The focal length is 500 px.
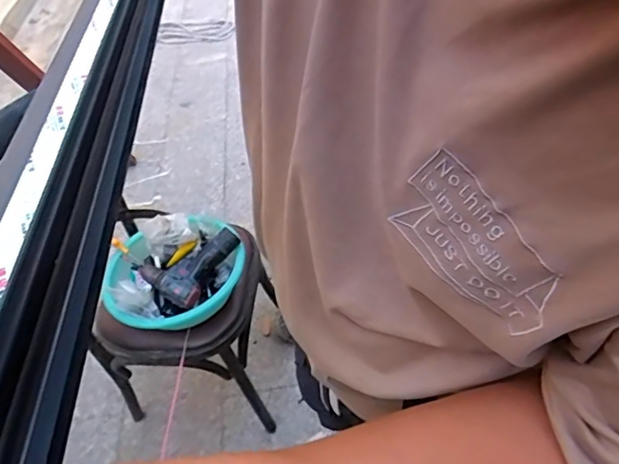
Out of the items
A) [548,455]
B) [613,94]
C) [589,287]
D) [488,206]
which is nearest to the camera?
[613,94]

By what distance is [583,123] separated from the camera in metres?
0.17

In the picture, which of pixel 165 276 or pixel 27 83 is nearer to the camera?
pixel 165 276

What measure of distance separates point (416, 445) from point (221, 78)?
2651 millimetres

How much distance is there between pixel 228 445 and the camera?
1400 mm

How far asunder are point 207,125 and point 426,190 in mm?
2282

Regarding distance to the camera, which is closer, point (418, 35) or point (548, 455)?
point (418, 35)

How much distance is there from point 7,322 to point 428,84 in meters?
0.30

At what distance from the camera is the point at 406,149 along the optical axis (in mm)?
239

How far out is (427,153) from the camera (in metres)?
0.23

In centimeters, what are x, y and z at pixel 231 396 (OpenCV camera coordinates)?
(-22.3, 47.5, 147.1)

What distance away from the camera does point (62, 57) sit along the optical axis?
57.7 cm

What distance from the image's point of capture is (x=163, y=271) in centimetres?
111.7

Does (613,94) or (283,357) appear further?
(283,357)

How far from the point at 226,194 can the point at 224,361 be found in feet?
3.27

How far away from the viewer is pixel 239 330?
45.70 inches

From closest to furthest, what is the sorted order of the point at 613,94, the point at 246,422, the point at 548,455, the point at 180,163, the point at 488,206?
the point at 613,94 → the point at 488,206 → the point at 548,455 → the point at 246,422 → the point at 180,163

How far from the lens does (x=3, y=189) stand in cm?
42.2

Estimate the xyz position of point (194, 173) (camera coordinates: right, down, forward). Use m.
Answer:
(-0.483, -0.247, 2.158)

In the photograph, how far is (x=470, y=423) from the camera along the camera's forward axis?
0.29 metres

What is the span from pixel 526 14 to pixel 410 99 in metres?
0.06

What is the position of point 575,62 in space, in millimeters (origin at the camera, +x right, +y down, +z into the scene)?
(93, -59, 169)

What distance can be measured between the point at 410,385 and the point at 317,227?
0.479ft
